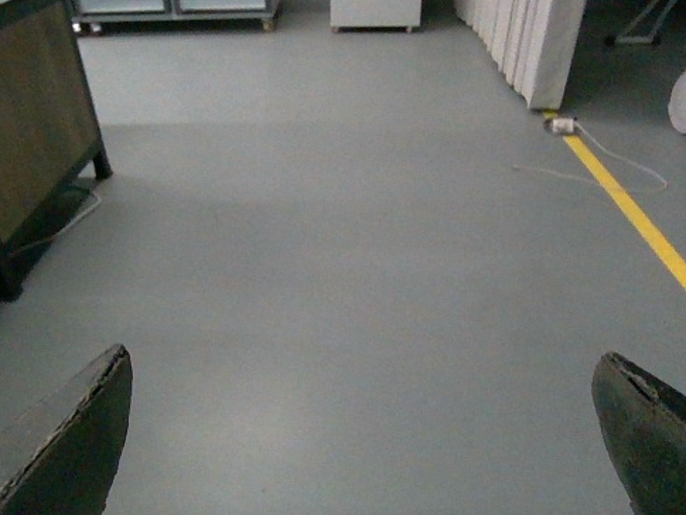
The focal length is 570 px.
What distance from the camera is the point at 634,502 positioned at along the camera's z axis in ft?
0.303

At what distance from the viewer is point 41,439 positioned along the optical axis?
7.2 cm

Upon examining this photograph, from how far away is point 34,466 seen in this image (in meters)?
0.069

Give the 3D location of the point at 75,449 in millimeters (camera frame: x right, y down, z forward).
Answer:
(-38, 27, 78)

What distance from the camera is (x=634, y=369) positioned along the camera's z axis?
9.3cm

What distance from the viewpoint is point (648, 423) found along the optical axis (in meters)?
0.088

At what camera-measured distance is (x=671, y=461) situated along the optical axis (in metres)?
0.084

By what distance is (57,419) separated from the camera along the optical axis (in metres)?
0.076

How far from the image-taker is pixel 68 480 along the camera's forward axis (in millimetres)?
77

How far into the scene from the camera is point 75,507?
79 millimetres
